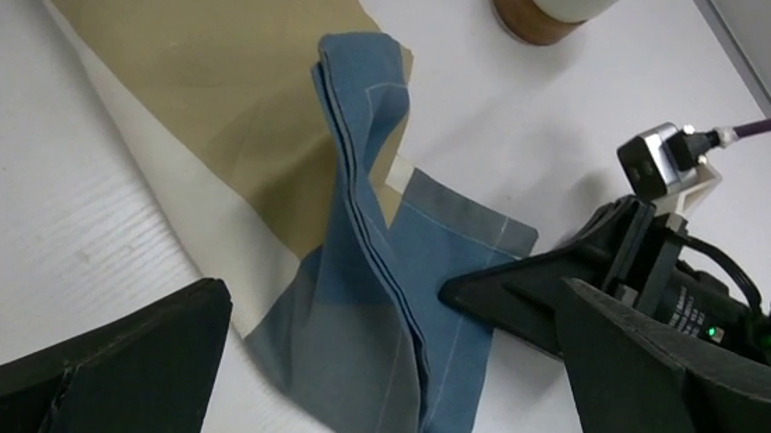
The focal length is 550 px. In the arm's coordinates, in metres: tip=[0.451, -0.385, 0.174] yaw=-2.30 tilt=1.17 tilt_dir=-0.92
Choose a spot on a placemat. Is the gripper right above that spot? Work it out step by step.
Placemat: pixel (310, 168)
Spot straight below the gripper: (294, 322)
Offset right in the image ≈ 0.004 m
Offset up in the image ≈ 0.078 m
Image right, in the arm's axes = (cos(yaw), sin(yaw)) = (cos(-2.30), sin(-2.30)) = (-0.666, -0.746)
Image up, in the arm's axes = (-sin(yaw), cos(yaw)) = (0.746, -0.666)
Move = offset right × image right + offset up × image up = 0.004 × (-0.666, -0.746) + 0.078 × (0.746, -0.666) = (0.056, -0.055) m
Goal = tip + move = (0.451, -0.385) + (0.056, -0.055) = (0.507, -0.440) m
Length of the move = √(0.056² + (-0.055)²) = 0.078 m
Lined up (within 0.02 m)? 0.078 ≥ 0.02, so no
